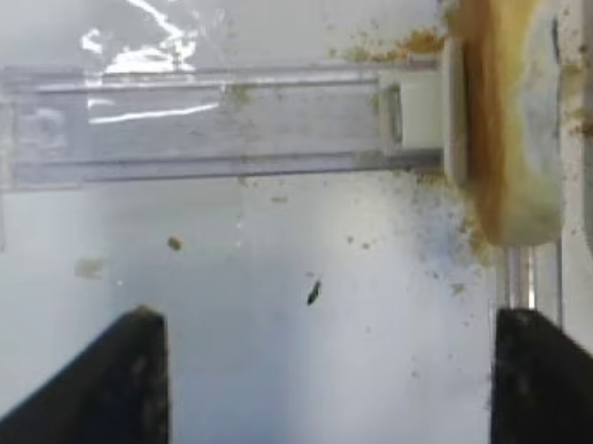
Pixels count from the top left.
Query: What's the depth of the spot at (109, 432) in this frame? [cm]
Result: Roughly 9.5 cm.
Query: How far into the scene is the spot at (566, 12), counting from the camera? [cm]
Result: That's 26.7 cm.
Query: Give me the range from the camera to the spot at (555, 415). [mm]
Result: Depth: 93 mm.
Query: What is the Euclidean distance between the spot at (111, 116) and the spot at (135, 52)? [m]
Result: They're about 0.022 m apart.
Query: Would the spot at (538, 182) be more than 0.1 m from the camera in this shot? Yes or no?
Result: Yes
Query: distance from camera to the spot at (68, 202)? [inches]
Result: It's 10.7 in away.
